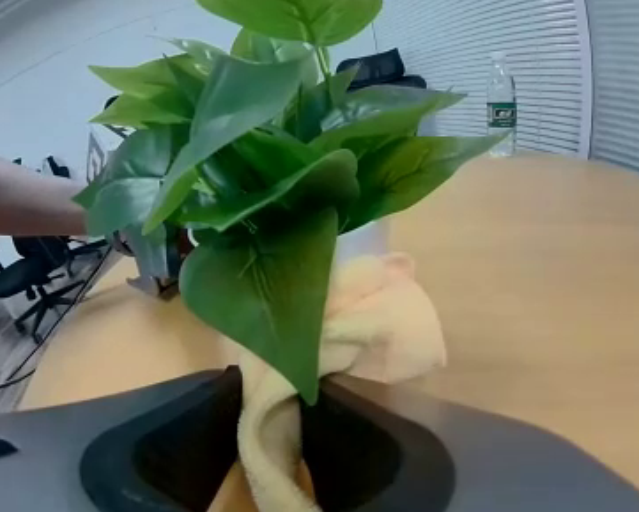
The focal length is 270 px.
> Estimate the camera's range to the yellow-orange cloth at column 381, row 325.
The yellow-orange cloth at column 381, row 325 sits 11.3 centimetres from the camera.
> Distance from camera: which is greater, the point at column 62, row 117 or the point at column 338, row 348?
Given the point at column 62, row 117 and the point at column 338, row 348, the farther one from the lens is the point at column 62, row 117.
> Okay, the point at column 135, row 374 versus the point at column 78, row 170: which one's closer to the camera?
Of the point at column 135, row 374 and the point at column 78, row 170, the lower depth value goes to the point at column 135, row 374.
